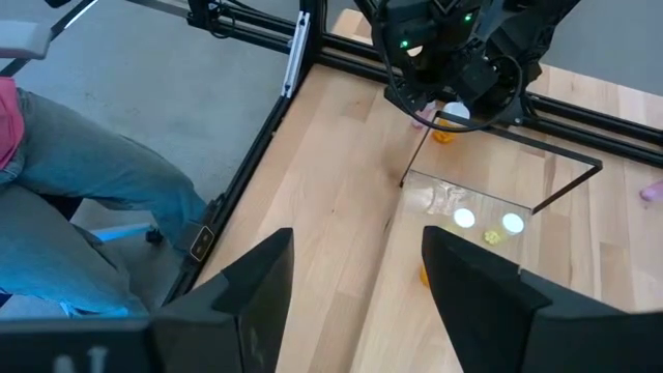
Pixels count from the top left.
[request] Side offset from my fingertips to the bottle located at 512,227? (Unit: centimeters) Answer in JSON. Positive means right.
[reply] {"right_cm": 22.0}
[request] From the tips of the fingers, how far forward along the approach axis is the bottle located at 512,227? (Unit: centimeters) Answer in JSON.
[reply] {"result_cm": 28.2}
